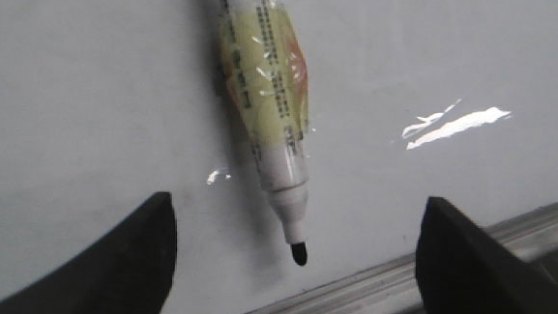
Prompt: On which side, left or right, of the fingers is the marker at pixel column 263, row 61?
Response: left

Prompt: Distance from the jaw tips to the marker at pixel column 263, row 61 along the approach axis, in cm? A rough figure will do.
Response: about 5cm

Prompt: Which vertical way does the arm shift, in its camera's picture, to aim straight at the marker at pixel column 263, row 61?
Response: up

